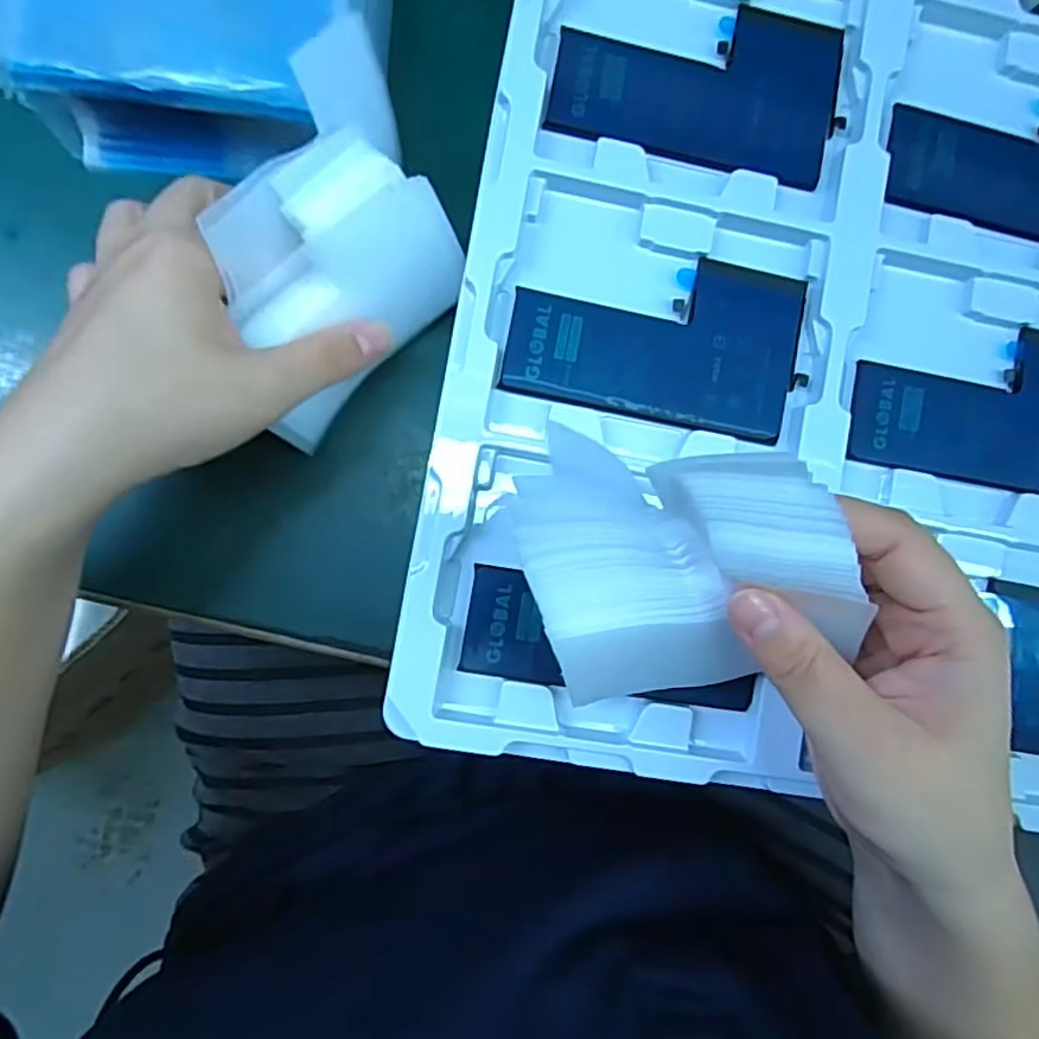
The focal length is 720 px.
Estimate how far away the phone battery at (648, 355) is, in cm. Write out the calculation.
Edges: (513, 304), (795, 363)
Actual size ≈ 10.9 cm
Size in the image = √((795 - 513)² + (363 - 304)²) = 288 px
Distance from the camera = focal length × actual size / size in the image = 720 × 10.9 / 288 = 27.2 cm
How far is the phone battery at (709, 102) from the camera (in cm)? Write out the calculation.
Edges: (557, 48), (834, 112)
Actual size ≈ 10.9 cm
Size in the image = √((834 - 557)² + (112 - 48)²) = 284 px
Distance from the camera = focal length × actual size / size in the image = 720 × 10.9 / 284 = 27.6 cm
